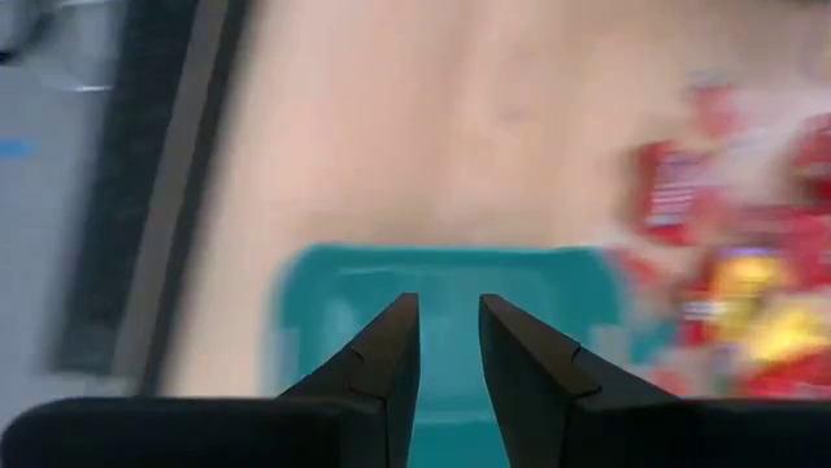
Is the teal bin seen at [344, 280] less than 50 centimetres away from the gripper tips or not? yep
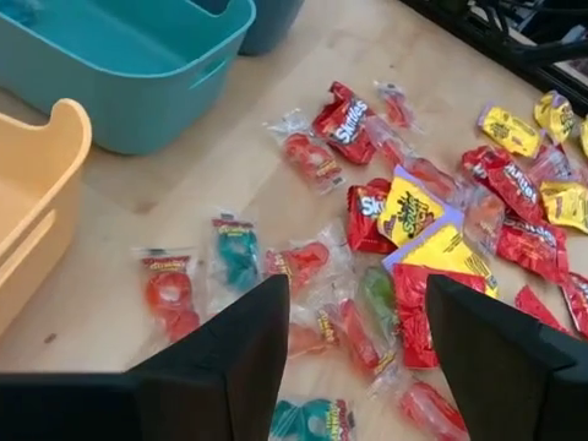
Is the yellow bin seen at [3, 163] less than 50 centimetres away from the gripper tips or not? yep
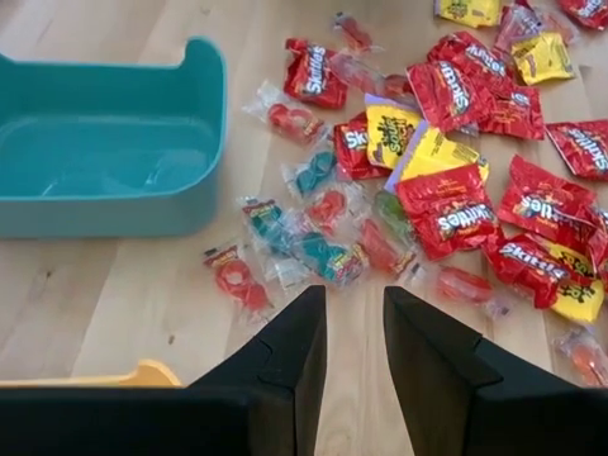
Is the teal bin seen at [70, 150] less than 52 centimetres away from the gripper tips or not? yep
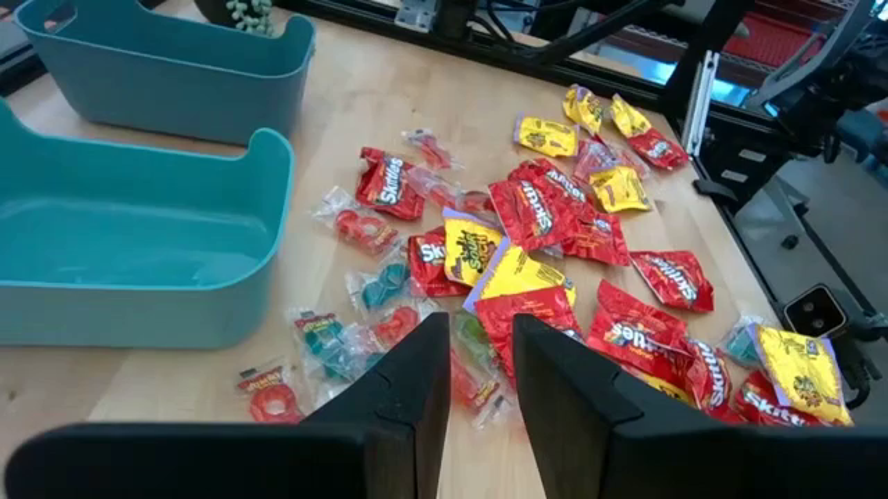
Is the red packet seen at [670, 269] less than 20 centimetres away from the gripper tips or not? nope
